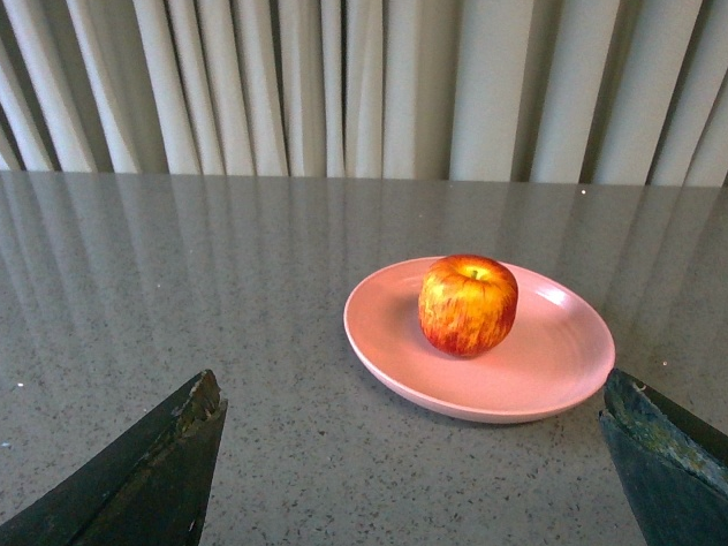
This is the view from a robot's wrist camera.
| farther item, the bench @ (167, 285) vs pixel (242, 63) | Pixel (242, 63) |
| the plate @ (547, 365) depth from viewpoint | 330 millimeters |
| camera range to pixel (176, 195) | 657 millimeters |
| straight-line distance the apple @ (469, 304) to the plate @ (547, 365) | 82 millimeters |
